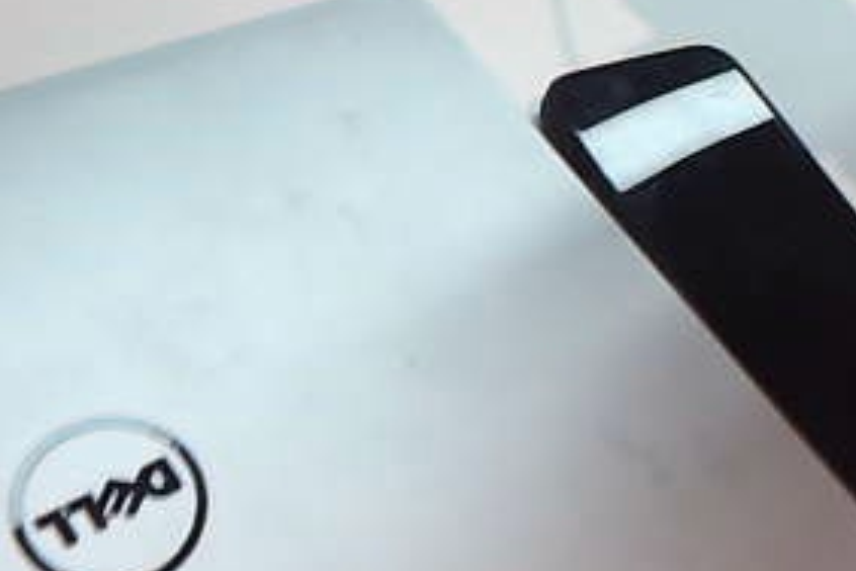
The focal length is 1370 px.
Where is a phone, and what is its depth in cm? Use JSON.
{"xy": [675, 135], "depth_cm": 43.8}
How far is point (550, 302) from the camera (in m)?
0.364
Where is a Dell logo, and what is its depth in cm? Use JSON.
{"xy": [107, 496], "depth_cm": 29.2}
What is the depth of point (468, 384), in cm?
33.9
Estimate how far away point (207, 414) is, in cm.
31.2
